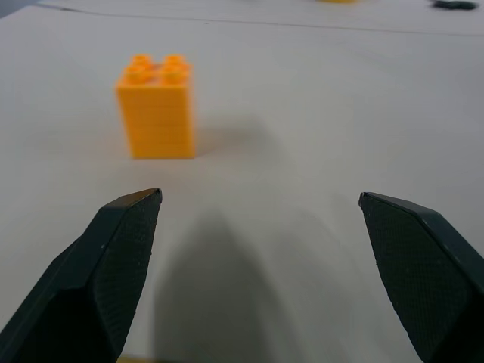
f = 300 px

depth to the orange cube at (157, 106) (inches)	5.3
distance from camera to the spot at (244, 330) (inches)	3.7
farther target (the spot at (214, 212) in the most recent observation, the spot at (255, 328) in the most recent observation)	spot at (214, 212) in the most recent observation
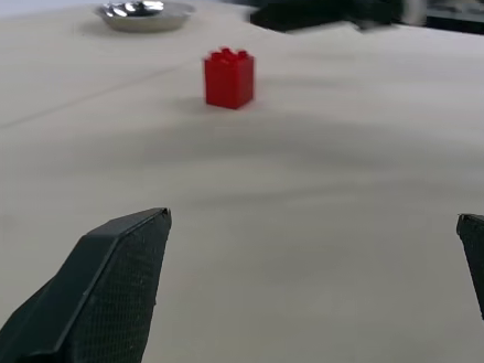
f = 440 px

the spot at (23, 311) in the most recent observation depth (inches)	2.5
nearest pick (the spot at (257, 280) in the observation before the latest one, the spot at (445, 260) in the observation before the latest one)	spot at (445, 260) in the observation before the latest one
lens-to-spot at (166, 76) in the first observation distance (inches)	5.2
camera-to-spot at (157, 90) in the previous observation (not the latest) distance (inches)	5.1
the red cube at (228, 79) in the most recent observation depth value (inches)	14.2
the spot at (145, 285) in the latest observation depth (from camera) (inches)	3.3
